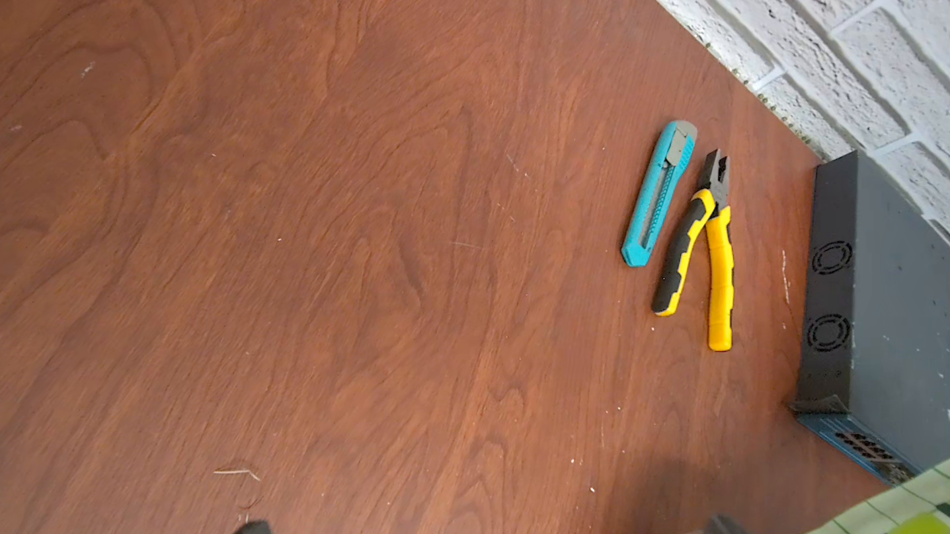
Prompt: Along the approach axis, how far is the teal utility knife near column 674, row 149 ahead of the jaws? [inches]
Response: approx. 13.1 inches

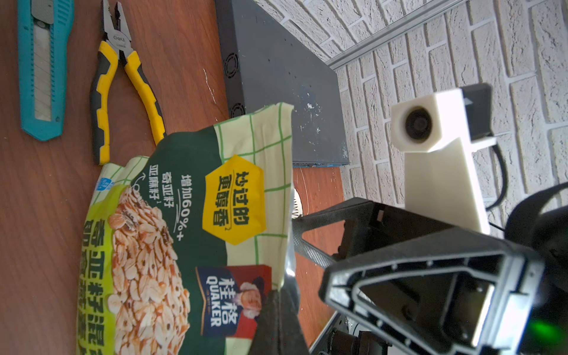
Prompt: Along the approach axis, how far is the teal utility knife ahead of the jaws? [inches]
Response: approx. 6.5 inches

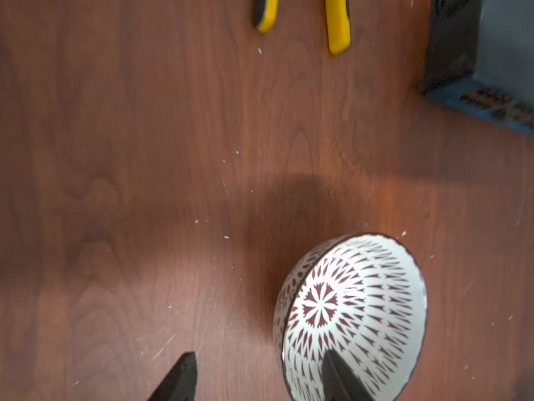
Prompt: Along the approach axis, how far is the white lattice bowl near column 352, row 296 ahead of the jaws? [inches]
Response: approx. 3.3 inches

